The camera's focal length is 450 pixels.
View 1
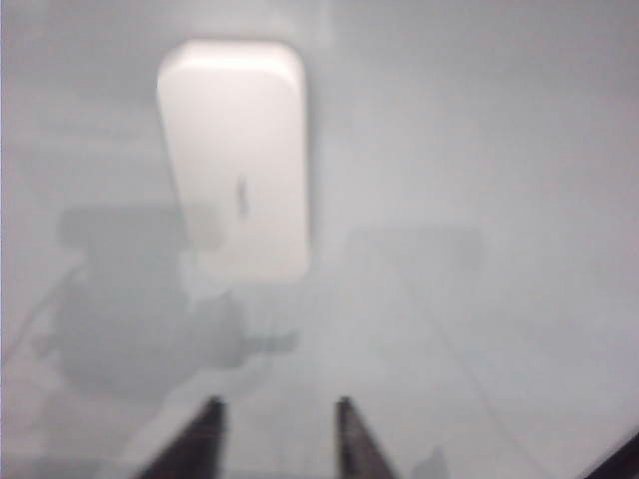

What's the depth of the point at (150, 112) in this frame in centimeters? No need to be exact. 20
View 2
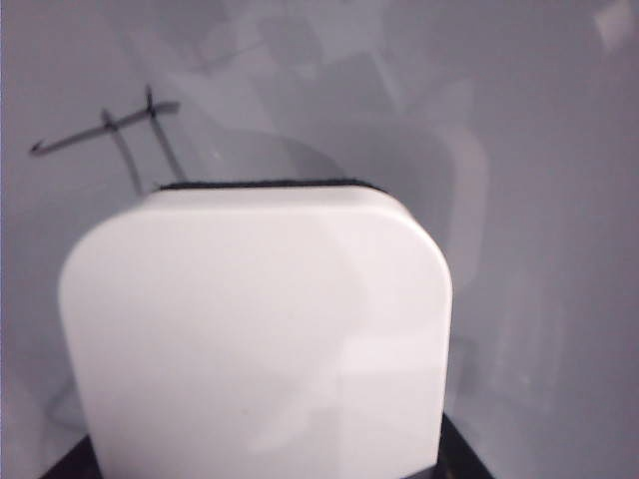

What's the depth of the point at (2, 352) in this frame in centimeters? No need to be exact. 26
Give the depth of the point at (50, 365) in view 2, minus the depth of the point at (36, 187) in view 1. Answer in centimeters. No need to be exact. 4
